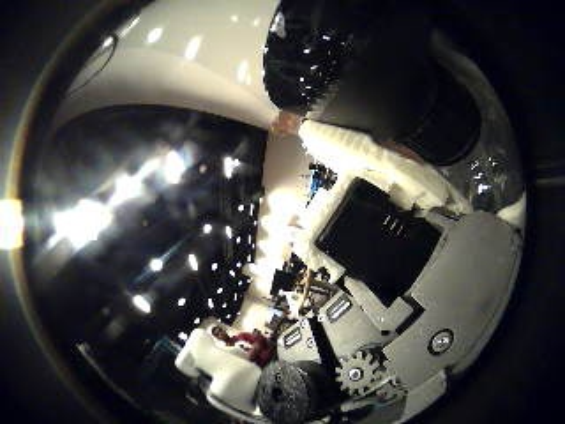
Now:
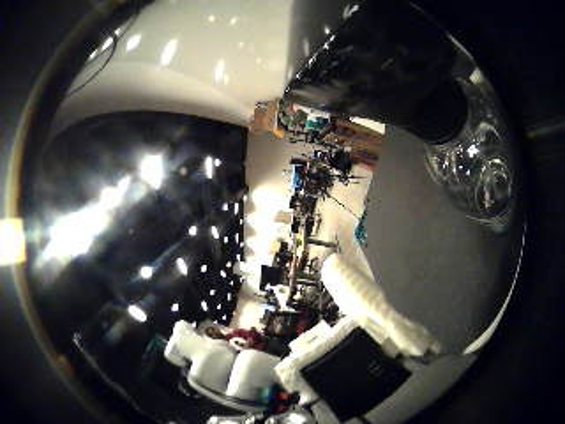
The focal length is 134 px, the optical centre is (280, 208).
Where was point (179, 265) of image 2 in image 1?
[190, 262]
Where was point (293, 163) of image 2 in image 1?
[313, 168]
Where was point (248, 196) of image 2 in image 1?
[263, 199]
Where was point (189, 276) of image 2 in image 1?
[200, 273]
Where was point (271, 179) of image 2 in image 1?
[288, 183]
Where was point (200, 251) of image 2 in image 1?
[212, 249]
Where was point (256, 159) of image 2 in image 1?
[275, 162]
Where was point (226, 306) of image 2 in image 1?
[233, 306]
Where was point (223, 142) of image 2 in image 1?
[242, 142]
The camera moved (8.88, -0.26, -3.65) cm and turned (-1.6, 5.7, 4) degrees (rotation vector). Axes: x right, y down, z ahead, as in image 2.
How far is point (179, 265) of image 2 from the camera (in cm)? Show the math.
In image 1: (190, 262)
Lens distortion: too large to triangulate
Depth ≈ 321.8 cm
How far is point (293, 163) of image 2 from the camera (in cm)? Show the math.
In image 1: (313, 168)
Lens distortion: small
With the camera's turn undone = (313, 168) rotated by (1.6, -5.7, -4) degrees = (296, 163)
Disparity in x = 296 - 293 = 3 px, too small to triangulate
Depth ≈ 496.9 cm
